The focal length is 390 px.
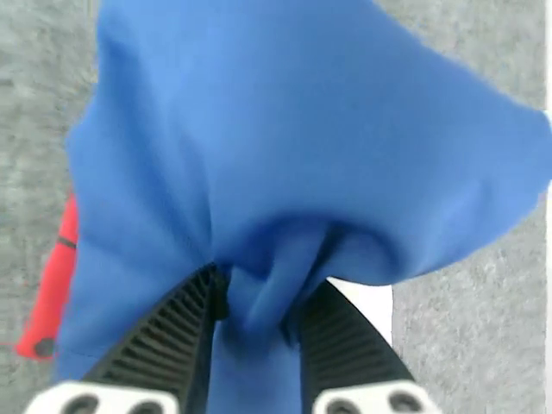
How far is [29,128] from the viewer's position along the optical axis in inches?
8.39

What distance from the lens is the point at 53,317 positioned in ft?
0.591

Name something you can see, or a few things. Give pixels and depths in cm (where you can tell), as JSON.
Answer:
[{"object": "blue shirt", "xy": [293, 164]}, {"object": "red shirt", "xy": [53, 294], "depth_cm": 18.1}]

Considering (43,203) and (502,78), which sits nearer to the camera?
(43,203)

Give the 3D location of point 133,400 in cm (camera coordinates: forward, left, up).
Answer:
(7.0, 2.7, -3.5)

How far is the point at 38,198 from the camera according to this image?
21.6 centimetres

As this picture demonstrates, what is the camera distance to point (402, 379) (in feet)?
0.266

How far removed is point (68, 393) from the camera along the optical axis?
7.0cm

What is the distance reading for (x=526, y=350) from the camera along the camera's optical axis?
0.354 m

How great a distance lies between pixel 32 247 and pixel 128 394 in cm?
18.2

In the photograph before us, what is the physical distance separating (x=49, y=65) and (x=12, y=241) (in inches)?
3.91

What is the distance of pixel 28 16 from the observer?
0.693 feet

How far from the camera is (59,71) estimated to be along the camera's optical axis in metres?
0.217

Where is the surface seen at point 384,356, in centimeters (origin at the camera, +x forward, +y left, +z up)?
(8.8, -2.2, -3.4)

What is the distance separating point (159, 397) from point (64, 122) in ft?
0.646

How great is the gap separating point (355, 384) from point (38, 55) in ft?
0.766

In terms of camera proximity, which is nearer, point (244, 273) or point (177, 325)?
point (177, 325)

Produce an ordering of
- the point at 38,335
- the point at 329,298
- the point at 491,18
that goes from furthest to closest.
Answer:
the point at 491,18, the point at 38,335, the point at 329,298
